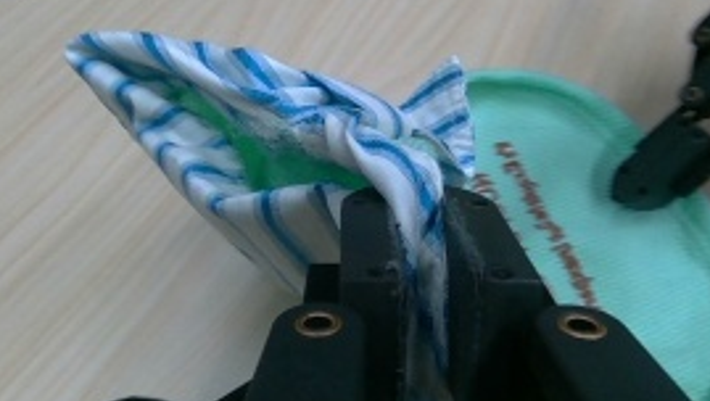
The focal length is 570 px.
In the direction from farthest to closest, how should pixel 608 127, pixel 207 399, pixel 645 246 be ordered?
pixel 608 127 > pixel 645 246 > pixel 207 399

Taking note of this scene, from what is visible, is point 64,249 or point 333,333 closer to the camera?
point 333,333

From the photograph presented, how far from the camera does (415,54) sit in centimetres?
29.2

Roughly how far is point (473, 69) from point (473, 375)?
22.9 centimetres

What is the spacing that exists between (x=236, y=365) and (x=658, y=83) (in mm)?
233

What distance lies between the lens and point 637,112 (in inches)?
10.43

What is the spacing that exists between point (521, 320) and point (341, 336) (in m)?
0.03

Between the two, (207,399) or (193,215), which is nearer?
(207,399)

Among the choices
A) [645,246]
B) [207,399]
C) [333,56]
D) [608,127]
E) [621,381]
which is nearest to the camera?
[621,381]

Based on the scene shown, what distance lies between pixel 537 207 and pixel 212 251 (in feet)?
0.44

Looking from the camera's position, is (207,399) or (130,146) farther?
(130,146)

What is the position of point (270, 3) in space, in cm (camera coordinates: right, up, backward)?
(-4.7, 11.0, -32.0)

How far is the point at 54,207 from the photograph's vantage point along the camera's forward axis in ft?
0.82

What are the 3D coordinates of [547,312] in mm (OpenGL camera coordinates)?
(25, -14, -73)

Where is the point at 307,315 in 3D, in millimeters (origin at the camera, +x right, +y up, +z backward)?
(-6, -15, -73)

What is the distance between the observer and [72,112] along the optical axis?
28.0cm

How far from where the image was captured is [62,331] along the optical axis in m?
0.22

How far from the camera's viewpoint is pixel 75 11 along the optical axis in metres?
0.32

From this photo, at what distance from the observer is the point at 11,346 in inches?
8.44

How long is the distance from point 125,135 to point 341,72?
0.11 m

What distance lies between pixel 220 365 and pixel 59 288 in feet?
0.25

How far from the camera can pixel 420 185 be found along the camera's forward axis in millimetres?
99

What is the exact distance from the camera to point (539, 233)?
0.758ft
